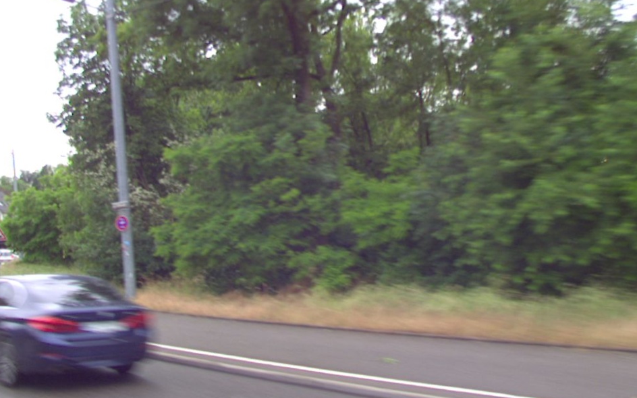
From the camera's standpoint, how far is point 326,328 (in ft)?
41.0

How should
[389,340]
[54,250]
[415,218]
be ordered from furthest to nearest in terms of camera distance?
[54,250] → [415,218] → [389,340]

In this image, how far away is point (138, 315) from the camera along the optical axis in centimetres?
755

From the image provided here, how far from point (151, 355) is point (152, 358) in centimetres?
11

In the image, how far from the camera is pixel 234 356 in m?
10.6

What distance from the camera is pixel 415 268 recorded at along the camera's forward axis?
1847 cm

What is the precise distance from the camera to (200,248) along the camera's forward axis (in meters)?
19.6

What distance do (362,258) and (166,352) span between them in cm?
1338

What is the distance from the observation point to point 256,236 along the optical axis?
19873 mm

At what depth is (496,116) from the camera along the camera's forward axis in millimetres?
15157

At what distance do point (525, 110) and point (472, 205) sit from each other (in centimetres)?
364

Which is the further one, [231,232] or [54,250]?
[54,250]

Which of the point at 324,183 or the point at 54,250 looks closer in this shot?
the point at 324,183

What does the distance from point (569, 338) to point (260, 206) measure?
37.6 ft

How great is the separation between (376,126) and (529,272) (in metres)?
23.0

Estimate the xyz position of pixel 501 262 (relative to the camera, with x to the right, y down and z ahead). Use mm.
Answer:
(3650, 1262, 13765)

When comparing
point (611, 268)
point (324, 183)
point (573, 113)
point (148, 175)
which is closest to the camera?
point (611, 268)

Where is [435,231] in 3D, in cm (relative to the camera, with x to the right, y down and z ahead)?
(291, 81, 1708)

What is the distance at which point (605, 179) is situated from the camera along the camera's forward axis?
12.4 m

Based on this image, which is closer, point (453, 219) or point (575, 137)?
point (575, 137)

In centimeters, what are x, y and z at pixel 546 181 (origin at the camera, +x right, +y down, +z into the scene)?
(443, -30, 1357)

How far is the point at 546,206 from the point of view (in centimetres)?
1289

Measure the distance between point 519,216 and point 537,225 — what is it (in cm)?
132
